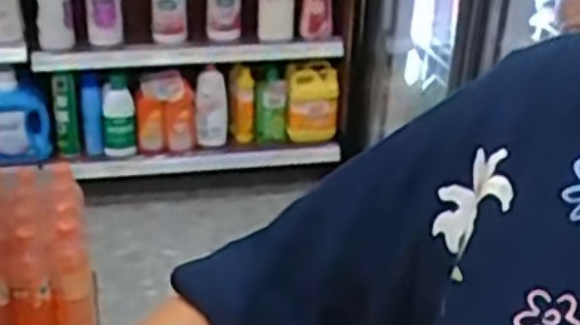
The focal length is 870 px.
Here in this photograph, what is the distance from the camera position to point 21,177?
1.412m

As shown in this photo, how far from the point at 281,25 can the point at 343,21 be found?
21.1 centimetres

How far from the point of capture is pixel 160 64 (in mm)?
2653

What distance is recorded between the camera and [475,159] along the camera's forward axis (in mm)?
259

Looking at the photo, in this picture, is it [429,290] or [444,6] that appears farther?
[444,6]

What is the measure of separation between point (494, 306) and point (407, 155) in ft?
0.263

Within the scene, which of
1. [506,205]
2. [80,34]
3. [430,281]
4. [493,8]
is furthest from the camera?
[80,34]

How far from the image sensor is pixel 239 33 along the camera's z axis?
8.755 feet

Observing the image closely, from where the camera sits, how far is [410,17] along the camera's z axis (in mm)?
2669

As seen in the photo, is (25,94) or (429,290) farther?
(25,94)

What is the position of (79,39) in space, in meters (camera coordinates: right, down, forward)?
(-0.605, -0.354, 2.477)

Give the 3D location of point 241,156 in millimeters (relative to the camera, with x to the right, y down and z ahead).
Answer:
(-167, -20, 2964)

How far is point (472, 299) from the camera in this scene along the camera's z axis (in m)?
0.237

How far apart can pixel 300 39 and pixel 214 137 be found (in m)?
0.444

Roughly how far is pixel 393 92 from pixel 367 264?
8.297 feet

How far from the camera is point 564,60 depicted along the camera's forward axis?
0.859ft

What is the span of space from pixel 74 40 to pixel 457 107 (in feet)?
7.570

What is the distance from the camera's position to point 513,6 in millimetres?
1898

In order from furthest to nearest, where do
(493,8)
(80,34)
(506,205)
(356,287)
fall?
(80,34) > (493,8) > (356,287) > (506,205)

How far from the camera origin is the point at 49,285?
137.4cm

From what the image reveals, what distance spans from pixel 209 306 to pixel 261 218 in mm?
2578

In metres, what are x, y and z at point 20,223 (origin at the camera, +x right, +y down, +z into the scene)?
(-0.420, 0.095, 1.331)

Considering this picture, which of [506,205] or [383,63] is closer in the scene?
[506,205]
